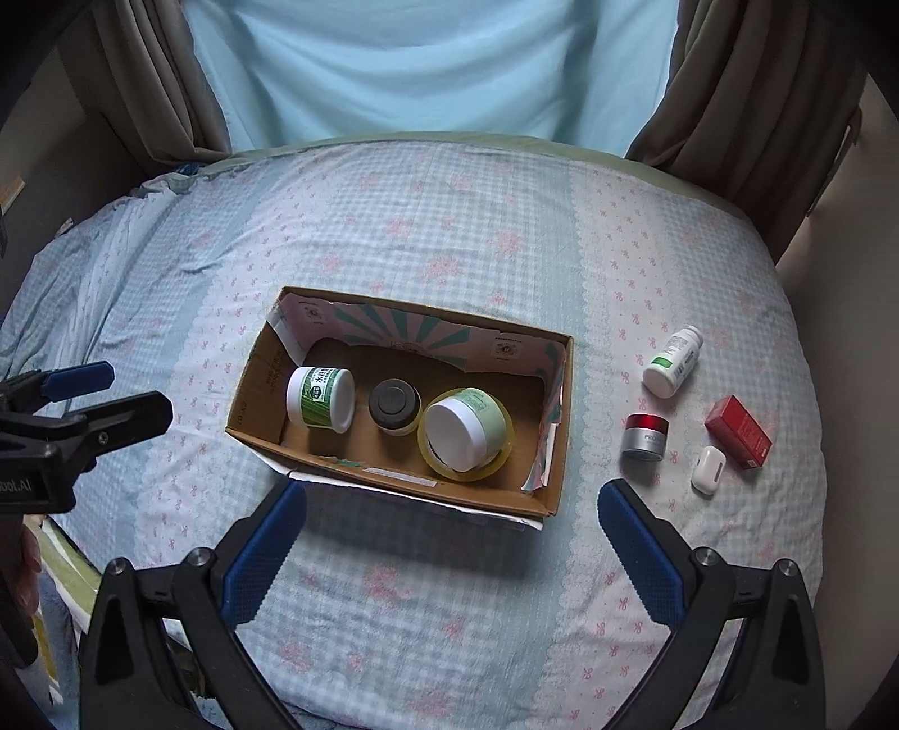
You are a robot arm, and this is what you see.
**Question:** If I exchange the positions of the black-lidded jar and the white pill bottle @ (663, 376), which way does the black-lidded jar travel in this photo, right or left?
**Answer:** right

**Question:** To start with the leftmost of the two items in the image, which should the arm pick up, the black-lidded jar or the white pill bottle @ (663, 376)?
**Answer:** the black-lidded jar

**Question:** With only a small cloth at hand, which would be harder to cover completely, the box @ (438, 351) or the black-lidded jar?
**Answer:** the box

**Question:** Set down on a tray, which would leave more free space on it, the black-lidded jar or the box @ (438, 351)?
**Answer:** the black-lidded jar

